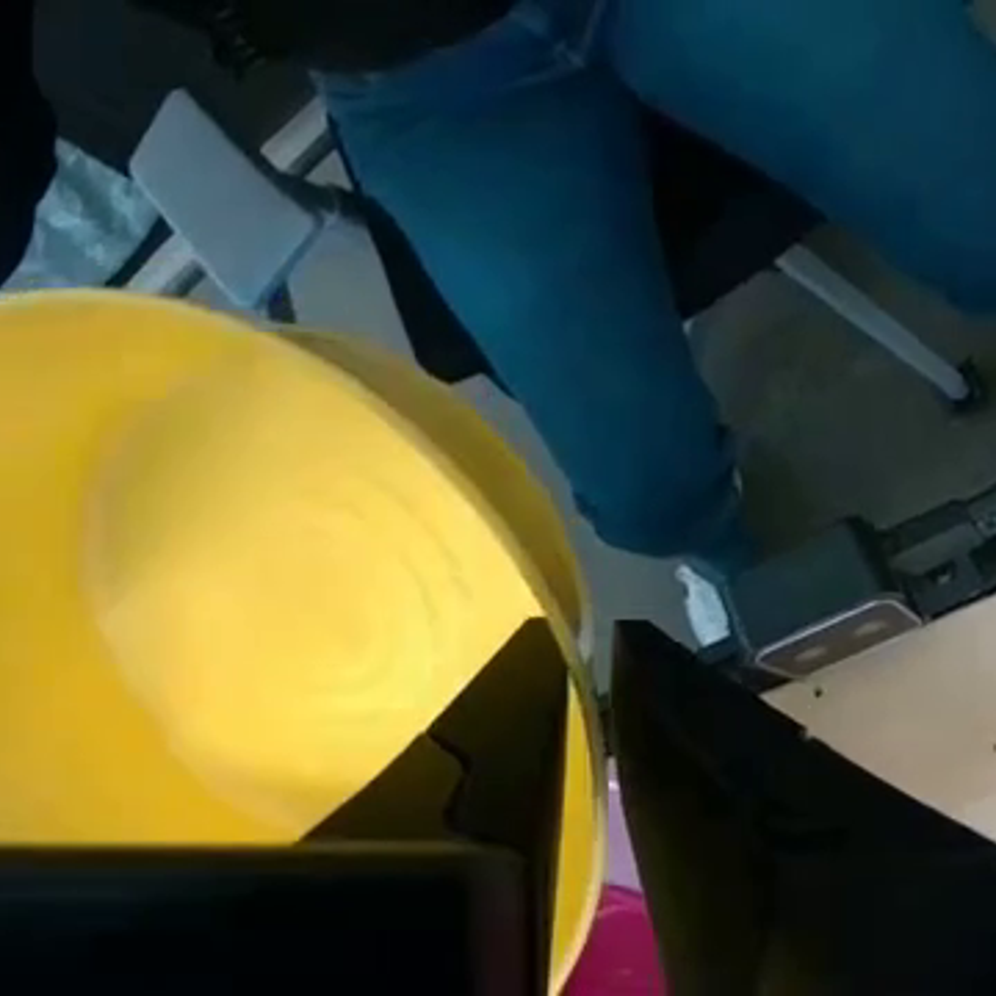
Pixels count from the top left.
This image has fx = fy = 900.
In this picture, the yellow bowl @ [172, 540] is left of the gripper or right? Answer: left
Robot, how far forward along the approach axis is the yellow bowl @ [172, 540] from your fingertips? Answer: 0.044 m
